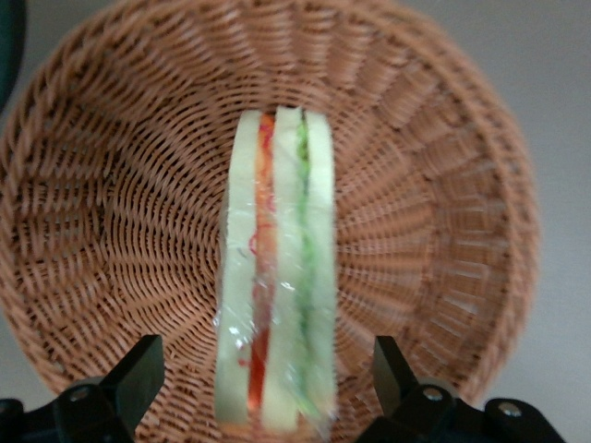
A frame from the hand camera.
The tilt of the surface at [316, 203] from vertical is 46°.
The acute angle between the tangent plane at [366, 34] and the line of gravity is 33°.
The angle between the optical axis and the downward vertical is 13°.
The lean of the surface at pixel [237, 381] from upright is 70°.
